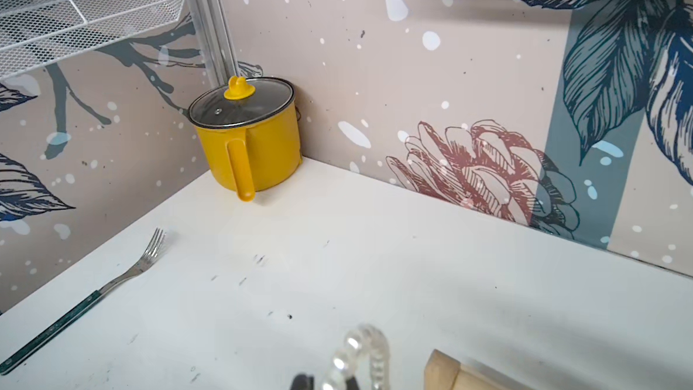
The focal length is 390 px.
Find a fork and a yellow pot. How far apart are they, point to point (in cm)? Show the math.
Fork: pixel (149, 255), depth: about 54.3 cm
Yellow pot: pixel (243, 116), depth: about 57.3 cm
Difference across the image: about 22.0 cm
Depth difference = 57.3 - 54.3 = 3.0 cm
Total distance = sqrt(difference across the image^2 + depth difference^2) = sqrt(22.0^2 + 3.0^2) = 22.2 cm
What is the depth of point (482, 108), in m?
0.508
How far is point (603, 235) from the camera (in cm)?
48.3
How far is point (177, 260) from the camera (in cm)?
53.6
